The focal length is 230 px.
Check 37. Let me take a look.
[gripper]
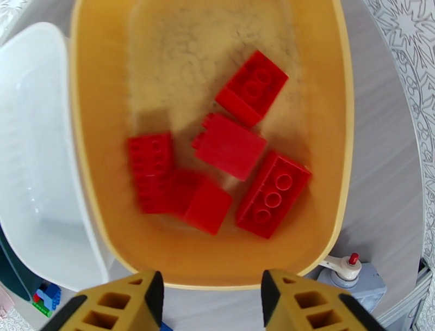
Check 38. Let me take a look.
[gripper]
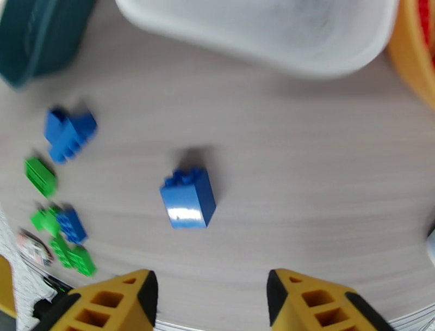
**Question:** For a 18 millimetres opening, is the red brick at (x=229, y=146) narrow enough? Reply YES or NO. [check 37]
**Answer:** NO

